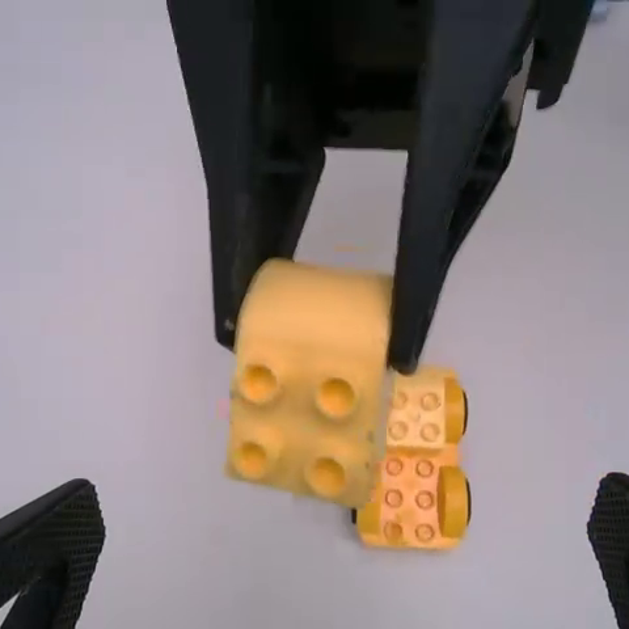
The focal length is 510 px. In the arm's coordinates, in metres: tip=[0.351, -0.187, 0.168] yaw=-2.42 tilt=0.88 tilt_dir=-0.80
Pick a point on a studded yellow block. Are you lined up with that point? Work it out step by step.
Studded yellow block: at (309, 392)
Spot straight below the gripper: (349, 507)
Error right in the image ≈ -0.008 m
Error up in the image ≈ 0.021 m
Image right, in the arm's axes = (cos(yaw), sin(yaw)) = (cos(-2.42), sin(-2.42)) = (-0.751, -0.661)
Image up, in the arm's axes = (-sin(yaw), cos(yaw)) = (0.661, -0.751)
Move = error right * image right + error up * image up = -0.008 * (-0.751, -0.661) + 0.021 * (0.661, -0.751) = (0.020, -0.010) m
Goal = tip + move = (0.351, -0.187) + (0.020, -0.010) = (0.371, -0.197) m
Length of the move = sqrt(0.020^2 + (-0.010)^2) = 0.022 m
Lined up (within 0.02 m)? 0.022 >= 0.02, so no
